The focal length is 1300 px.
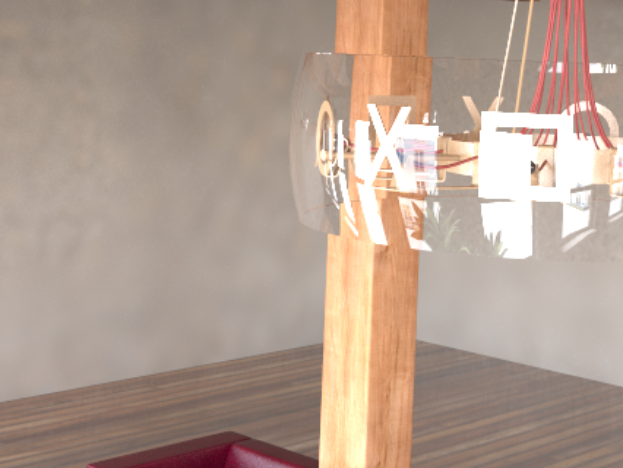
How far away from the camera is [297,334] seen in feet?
38.6

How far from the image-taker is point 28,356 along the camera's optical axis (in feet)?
32.9

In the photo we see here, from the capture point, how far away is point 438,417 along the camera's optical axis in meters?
9.58

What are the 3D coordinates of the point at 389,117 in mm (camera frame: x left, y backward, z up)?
(-96, -1606, 143)

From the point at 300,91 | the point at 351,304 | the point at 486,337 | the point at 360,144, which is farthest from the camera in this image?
the point at 486,337

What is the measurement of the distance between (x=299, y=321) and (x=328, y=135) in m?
10.1

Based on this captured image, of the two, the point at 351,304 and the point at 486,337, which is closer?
the point at 351,304

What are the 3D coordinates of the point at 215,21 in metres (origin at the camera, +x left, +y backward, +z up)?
(0.79, -10.74, 1.75)

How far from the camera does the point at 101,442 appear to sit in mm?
8951

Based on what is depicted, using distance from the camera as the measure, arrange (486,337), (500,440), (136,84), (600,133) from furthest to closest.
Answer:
(486,337), (136,84), (500,440), (600,133)

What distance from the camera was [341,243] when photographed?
5768 mm

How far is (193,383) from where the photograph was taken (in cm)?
1049

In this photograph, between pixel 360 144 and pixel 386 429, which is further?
pixel 386 429

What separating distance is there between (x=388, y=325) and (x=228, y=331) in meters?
5.61

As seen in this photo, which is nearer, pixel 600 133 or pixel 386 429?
pixel 600 133

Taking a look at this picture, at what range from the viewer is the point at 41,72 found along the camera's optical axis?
9755mm

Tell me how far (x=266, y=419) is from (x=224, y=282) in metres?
1.91

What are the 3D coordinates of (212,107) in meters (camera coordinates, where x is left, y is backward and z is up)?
(0.81, -10.83, 1.05)

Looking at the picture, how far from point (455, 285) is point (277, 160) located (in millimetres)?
1985

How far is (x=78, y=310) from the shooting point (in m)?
10.2

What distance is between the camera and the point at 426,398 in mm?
10096

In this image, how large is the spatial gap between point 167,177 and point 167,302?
3.28 feet

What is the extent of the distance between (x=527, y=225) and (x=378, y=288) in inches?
163
